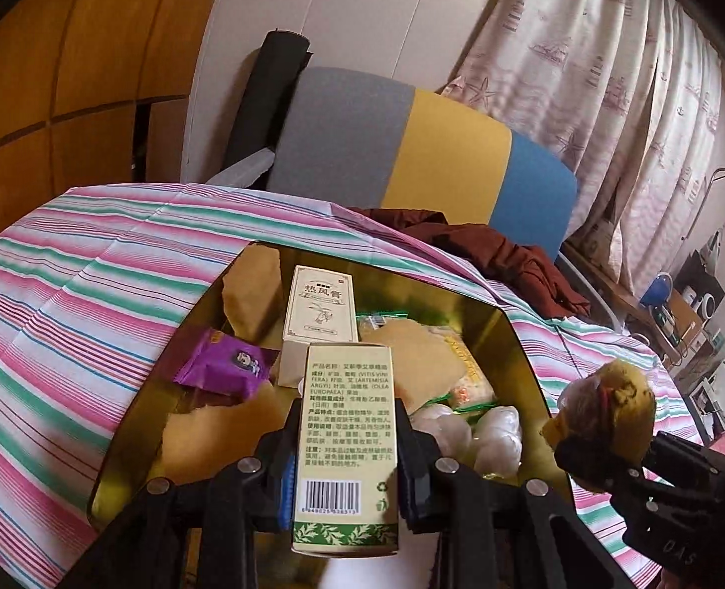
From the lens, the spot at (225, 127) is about 41.8 in away.
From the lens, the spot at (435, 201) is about 37.9 in away.
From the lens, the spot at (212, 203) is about 16.8 in away.
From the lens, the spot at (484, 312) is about 12.4 in away.
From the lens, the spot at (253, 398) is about 5.6 in away.
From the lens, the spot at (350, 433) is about 3.3 in away.
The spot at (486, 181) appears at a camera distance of 37.0 in.
